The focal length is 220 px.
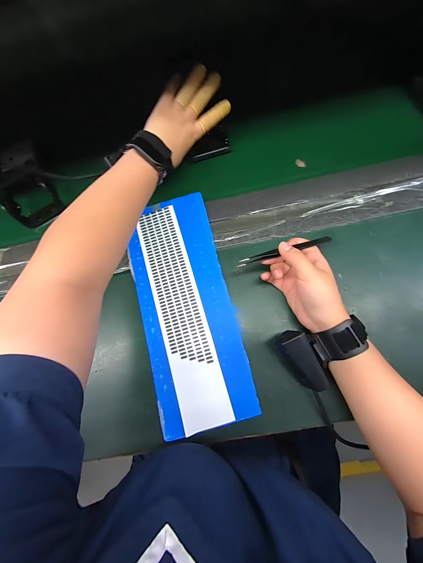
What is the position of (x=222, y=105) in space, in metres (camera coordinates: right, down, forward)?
(0.017, -0.263, 0.325)

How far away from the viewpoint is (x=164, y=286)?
32.0 cm

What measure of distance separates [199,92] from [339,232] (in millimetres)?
286

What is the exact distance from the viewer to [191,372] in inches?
11.32

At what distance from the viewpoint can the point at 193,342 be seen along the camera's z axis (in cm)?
29.8

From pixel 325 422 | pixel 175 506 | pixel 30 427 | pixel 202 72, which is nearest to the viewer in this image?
pixel 30 427

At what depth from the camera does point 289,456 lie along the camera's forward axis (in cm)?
33.7

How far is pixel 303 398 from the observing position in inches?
10.78

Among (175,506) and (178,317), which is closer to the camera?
(175,506)

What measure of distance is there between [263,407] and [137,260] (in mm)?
270

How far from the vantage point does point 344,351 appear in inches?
9.28

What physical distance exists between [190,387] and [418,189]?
1.433 feet

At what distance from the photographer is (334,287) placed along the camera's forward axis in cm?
25.6

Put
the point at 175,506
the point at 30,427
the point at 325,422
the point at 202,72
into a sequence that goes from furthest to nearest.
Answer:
1. the point at 202,72
2. the point at 325,422
3. the point at 175,506
4. the point at 30,427

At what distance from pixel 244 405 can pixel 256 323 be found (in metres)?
0.106

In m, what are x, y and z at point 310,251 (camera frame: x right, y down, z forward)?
(0.127, -0.039, 0.279)

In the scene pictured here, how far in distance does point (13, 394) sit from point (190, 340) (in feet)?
0.621

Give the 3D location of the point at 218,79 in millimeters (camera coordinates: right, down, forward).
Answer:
(11, -292, 314)

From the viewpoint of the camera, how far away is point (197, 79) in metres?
0.301

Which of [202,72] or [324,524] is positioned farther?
[202,72]

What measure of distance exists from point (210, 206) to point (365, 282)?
256 mm

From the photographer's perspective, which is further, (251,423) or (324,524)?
(251,423)

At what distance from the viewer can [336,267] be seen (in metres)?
0.310
